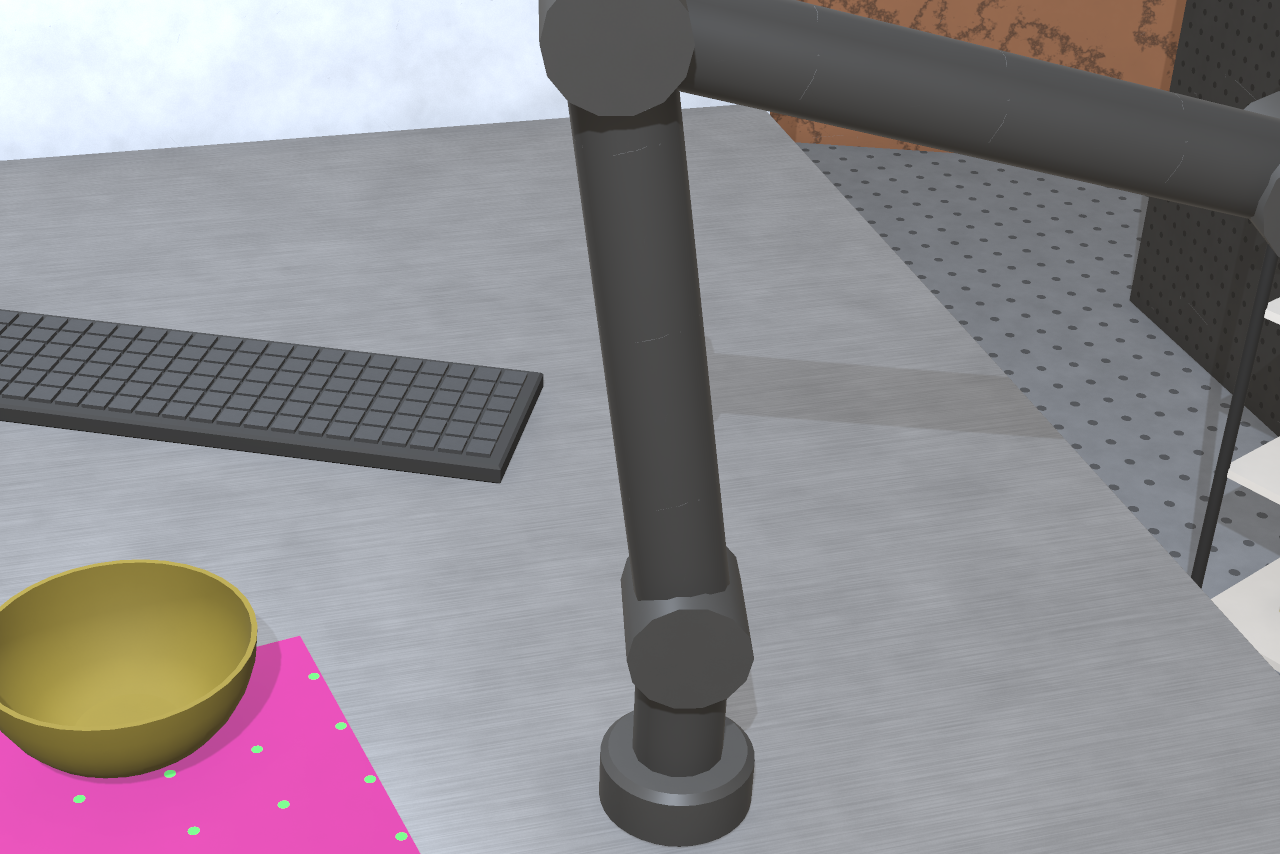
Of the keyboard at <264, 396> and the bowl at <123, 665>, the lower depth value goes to the bowl.
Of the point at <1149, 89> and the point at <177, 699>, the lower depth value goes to the point at <1149, 89>.
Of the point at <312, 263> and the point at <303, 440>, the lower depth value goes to the point at <303, 440>.
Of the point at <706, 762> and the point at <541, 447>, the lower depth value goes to the point at <706, 762>.
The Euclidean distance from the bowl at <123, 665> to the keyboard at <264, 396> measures 29 centimetres.
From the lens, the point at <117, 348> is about 133 centimetres away.
